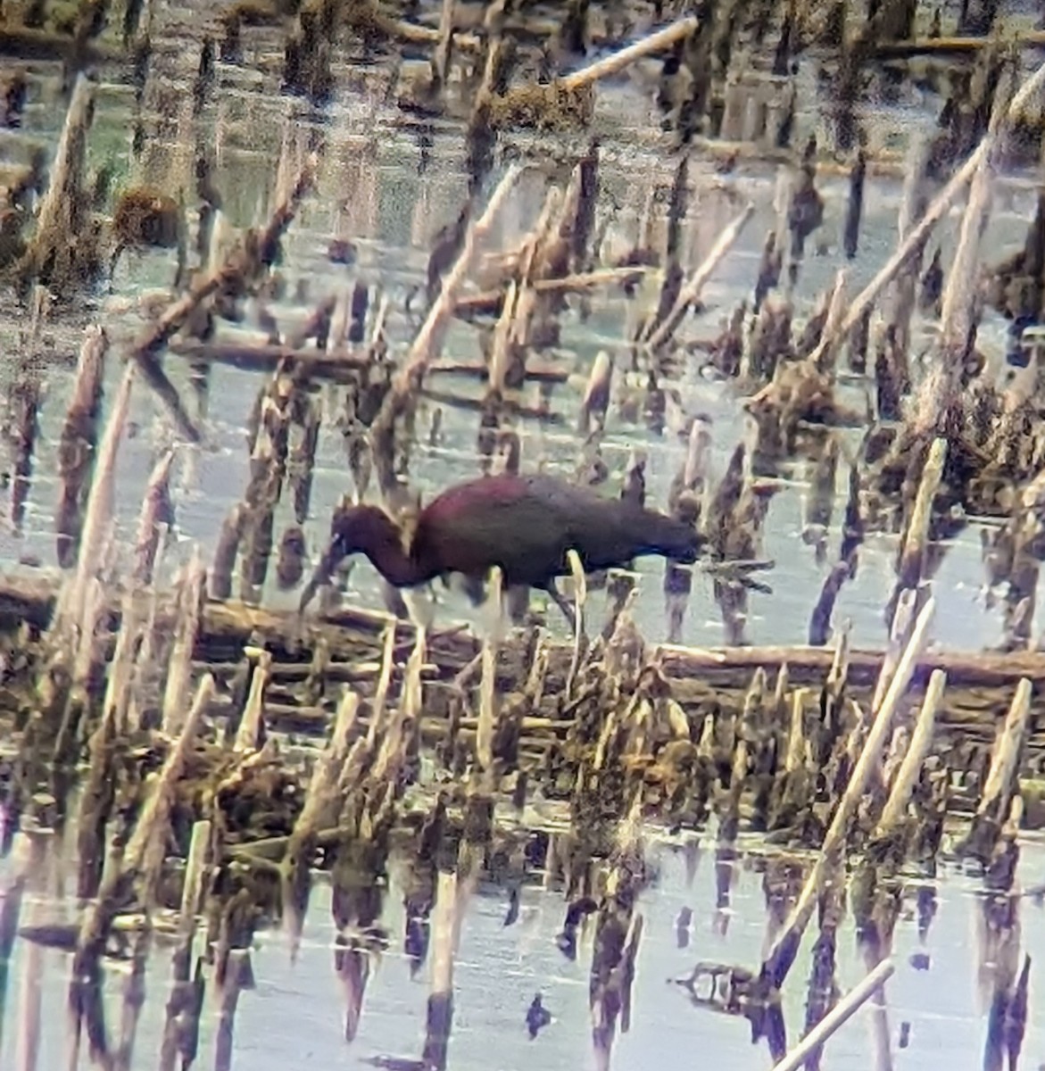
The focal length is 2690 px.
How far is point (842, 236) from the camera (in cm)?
317.2
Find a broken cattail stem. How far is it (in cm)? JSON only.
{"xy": [850, 804], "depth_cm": 313.2}
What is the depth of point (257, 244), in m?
3.19
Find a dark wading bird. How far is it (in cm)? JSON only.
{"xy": [507, 535], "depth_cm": 315.1}
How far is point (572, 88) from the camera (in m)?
3.20
